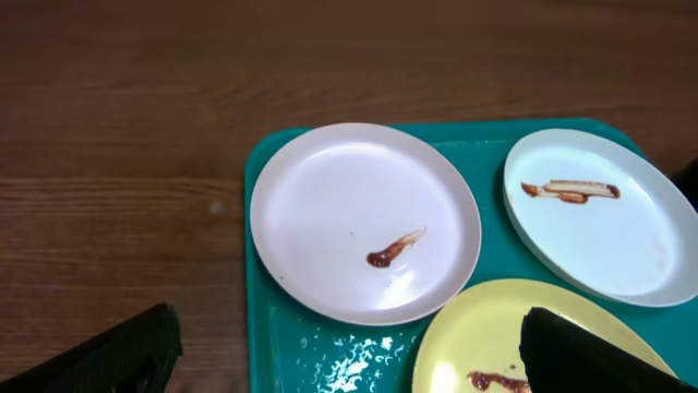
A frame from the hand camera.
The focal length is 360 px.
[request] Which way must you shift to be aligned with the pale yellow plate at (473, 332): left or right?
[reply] That's right.
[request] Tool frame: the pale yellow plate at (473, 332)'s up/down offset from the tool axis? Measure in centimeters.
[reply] Around 12.9 centimeters down, I think.
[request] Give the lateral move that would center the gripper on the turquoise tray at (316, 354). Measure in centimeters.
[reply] About 2.2 centimeters left, I think.
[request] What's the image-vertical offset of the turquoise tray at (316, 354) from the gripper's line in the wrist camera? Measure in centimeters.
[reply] Roughly 12.8 centimeters down.
